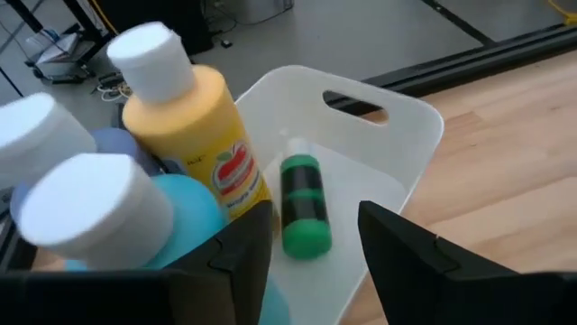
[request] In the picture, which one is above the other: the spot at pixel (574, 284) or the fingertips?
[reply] the fingertips
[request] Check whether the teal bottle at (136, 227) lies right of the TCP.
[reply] nope
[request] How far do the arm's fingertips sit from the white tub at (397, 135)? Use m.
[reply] 0.139 m
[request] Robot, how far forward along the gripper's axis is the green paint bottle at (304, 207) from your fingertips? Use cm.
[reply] 9.0 cm
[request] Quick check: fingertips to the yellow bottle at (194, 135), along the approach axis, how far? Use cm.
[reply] 2.6 cm
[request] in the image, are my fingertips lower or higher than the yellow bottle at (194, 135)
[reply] lower
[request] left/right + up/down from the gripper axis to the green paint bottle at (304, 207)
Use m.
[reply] left by 0.001 m, down by 0.045 m
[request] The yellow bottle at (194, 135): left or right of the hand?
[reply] left
